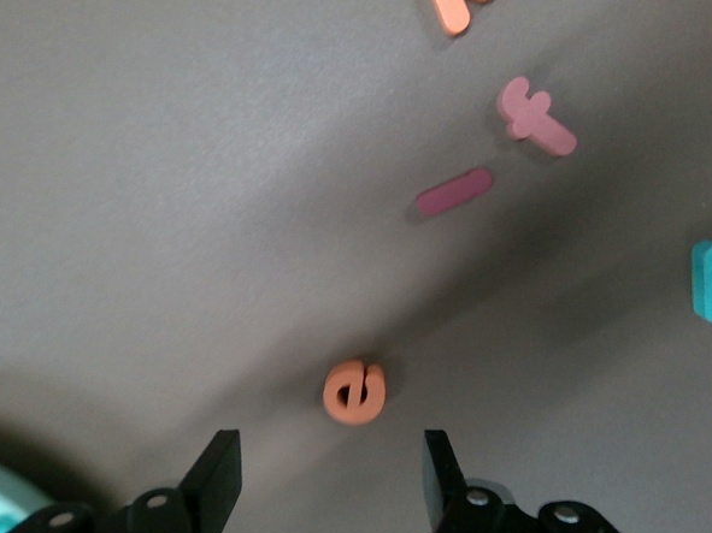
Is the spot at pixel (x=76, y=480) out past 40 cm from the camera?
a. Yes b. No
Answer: b. No
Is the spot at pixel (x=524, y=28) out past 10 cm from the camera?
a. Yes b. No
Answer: a. Yes
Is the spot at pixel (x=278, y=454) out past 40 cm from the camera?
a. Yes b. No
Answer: b. No
